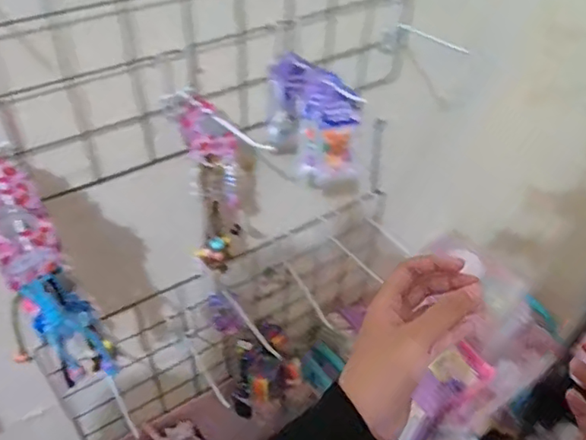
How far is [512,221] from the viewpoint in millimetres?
1046

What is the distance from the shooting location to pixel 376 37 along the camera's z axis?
659mm

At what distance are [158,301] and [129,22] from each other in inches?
13.77

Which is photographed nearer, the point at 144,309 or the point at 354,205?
the point at 144,309

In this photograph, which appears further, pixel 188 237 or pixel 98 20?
pixel 188 237

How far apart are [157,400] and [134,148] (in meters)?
0.438

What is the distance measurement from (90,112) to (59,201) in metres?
0.098

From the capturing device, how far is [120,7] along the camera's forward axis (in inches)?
18.76

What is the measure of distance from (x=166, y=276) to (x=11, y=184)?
10.41 inches

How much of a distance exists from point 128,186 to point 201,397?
1.408ft

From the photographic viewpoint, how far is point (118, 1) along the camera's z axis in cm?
47.1

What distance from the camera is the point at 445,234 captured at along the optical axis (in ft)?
3.489

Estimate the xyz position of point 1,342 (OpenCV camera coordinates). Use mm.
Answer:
(-316, 132, 618)

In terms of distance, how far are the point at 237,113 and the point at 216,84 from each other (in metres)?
0.049

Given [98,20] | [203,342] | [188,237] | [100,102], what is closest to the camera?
[98,20]

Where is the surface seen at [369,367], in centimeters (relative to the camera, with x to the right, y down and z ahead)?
(5.0, 9.6, 35.8)

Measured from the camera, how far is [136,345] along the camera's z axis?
740mm

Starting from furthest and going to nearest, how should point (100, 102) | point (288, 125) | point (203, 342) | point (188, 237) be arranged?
point (203, 342) → point (188, 237) → point (288, 125) → point (100, 102)

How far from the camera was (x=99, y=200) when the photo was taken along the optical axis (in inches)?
22.96

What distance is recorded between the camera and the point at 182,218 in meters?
0.652

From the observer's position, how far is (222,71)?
0.571 m

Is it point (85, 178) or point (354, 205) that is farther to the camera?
point (354, 205)

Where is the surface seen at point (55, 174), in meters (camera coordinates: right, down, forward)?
(-0.224, -0.043, 0.535)
